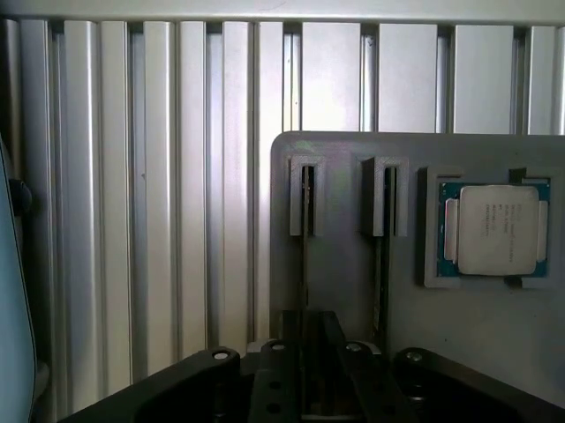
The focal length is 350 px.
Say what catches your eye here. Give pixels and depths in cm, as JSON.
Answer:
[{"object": "grey holder", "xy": [344, 282], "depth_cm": 17.4}, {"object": "ram", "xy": [306, 208], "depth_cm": 15.0}, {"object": "processor", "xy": [494, 231], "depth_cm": 16.1}]

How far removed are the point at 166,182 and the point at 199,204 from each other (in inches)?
0.80

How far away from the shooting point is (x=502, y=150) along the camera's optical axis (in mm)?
173

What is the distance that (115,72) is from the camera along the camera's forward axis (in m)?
0.179

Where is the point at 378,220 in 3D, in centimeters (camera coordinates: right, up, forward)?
(4.2, -0.2, 15.2)

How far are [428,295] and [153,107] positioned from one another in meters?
0.171

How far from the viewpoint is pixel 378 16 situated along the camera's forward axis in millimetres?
178

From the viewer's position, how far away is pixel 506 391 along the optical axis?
0.265 ft

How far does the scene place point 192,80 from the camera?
18.0 centimetres

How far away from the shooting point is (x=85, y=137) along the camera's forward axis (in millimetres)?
179

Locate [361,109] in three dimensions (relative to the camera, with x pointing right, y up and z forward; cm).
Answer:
(4.2, 5.6, 18.2)

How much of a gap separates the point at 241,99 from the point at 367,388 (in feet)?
0.484

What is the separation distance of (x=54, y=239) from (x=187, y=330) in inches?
3.36

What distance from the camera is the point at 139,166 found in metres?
0.183

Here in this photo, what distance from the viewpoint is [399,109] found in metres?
0.179
